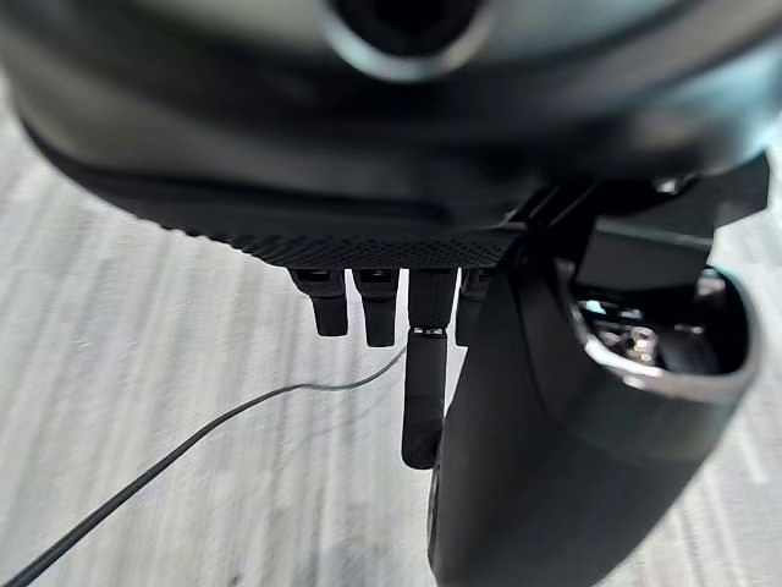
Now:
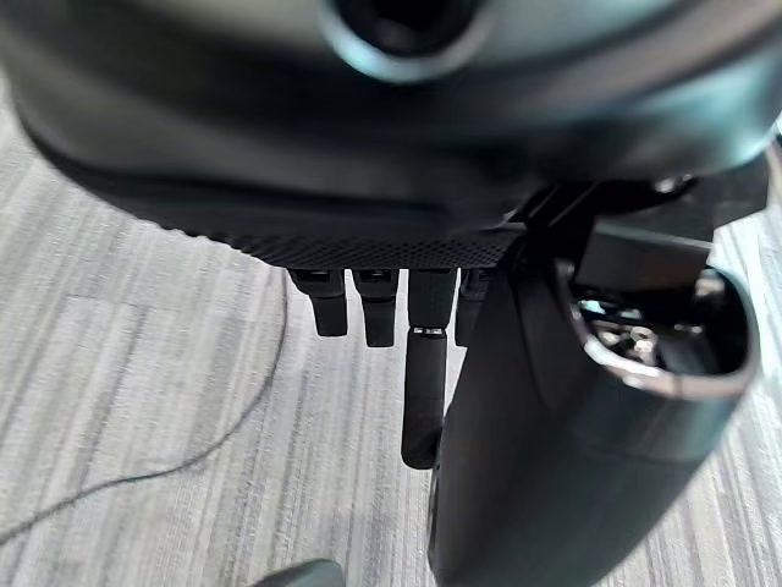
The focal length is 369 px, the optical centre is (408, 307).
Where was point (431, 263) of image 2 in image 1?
on the gripper
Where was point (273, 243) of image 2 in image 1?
on the gripper
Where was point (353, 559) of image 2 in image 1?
hidden
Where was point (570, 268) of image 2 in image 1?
on the gripper
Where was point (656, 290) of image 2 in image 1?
on the gripper
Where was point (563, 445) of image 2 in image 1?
on the gripper
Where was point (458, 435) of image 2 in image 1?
on the gripper
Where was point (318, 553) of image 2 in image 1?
hidden
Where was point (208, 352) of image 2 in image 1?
hidden
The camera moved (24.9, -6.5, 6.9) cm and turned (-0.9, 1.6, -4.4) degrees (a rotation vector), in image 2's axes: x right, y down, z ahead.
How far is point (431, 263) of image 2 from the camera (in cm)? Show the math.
Match in image 1: it moves with the camera, so can't triangulate
Depth ≈ 9.6 cm
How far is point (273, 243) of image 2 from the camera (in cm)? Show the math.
Match in image 1: it moves with the camera, so can't triangulate
Depth ≈ 8.3 cm
